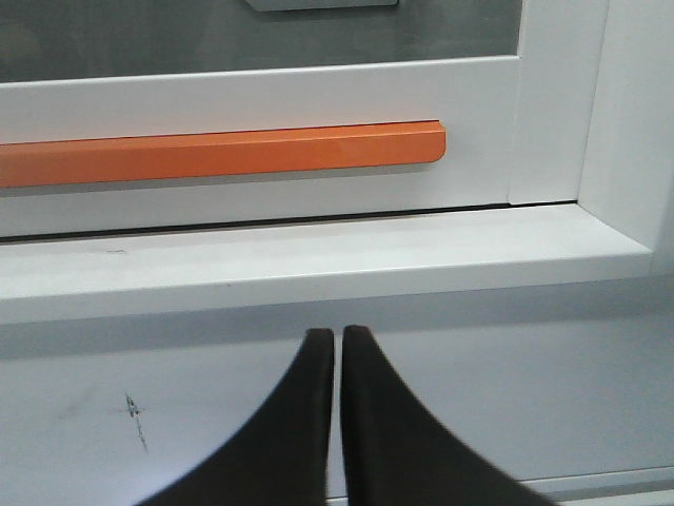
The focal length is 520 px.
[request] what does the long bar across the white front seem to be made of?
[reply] it looks like smooth plastic or something painted, but it's hard to say for sure.
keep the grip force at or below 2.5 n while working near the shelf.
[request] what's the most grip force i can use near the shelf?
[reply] you can use up to 2.5 n.
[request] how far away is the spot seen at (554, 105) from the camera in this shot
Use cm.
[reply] 34.4 cm
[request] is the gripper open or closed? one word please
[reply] closed
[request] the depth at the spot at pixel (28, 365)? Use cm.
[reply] 33.9 cm
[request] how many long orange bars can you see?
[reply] just one
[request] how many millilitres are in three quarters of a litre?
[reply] three quarters of a litre is 750 millilitres.
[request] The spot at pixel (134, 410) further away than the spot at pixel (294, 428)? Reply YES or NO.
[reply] YES
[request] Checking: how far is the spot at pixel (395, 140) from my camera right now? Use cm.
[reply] 33.8 cm
